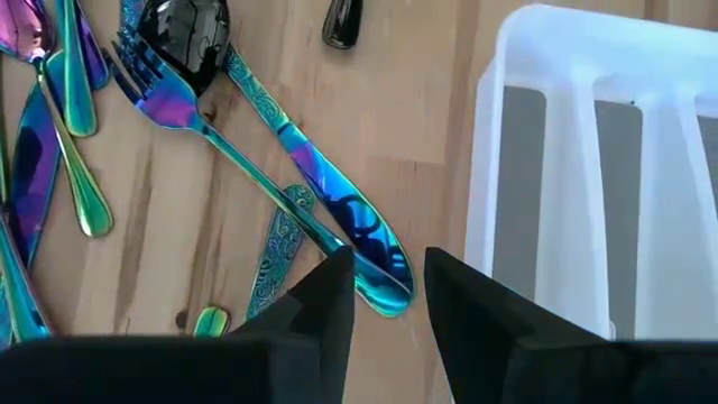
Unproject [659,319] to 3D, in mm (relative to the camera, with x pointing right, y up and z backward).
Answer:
(159, -62, -191)

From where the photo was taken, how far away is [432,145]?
20.3 centimetres

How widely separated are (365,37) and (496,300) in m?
0.174

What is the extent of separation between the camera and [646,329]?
0.195m

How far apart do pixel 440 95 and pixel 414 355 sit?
142mm

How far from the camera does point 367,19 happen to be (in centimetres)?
20.5

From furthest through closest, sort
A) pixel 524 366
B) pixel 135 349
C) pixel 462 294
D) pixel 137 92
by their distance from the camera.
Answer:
pixel 137 92 → pixel 462 294 → pixel 524 366 → pixel 135 349

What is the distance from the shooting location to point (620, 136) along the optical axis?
0.685 ft

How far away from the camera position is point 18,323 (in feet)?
0.556

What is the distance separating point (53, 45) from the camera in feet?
0.596

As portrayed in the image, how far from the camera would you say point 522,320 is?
0.210 feet

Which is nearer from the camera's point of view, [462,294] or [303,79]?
[462,294]

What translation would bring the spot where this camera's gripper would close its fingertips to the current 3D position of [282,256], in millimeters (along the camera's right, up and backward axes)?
(-49, -10, -79)

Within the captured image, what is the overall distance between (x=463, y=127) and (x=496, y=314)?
15.7 centimetres

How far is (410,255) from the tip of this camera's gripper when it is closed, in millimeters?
91

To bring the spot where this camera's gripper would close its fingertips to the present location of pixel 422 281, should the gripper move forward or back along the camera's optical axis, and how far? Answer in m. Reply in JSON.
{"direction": "forward", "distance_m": 0.088}

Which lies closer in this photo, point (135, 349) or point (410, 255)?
point (135, 349)

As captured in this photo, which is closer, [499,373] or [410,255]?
[499,373]

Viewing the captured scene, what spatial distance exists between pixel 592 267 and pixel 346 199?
5.55 inches

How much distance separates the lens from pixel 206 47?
7.24 inches

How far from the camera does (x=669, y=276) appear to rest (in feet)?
0.617

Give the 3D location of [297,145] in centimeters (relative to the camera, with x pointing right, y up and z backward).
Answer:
(-3.1, 2.9, -19.4)

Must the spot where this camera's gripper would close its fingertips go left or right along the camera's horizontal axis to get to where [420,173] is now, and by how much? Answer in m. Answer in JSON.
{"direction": "right", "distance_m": 0.024}

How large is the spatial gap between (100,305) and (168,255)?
0.131ft

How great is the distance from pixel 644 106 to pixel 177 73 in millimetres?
256

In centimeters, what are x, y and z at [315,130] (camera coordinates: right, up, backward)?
(-2.2, 3.8, -19.8)

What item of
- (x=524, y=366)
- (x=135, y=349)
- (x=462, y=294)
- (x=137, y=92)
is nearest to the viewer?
(x=135, y=349)
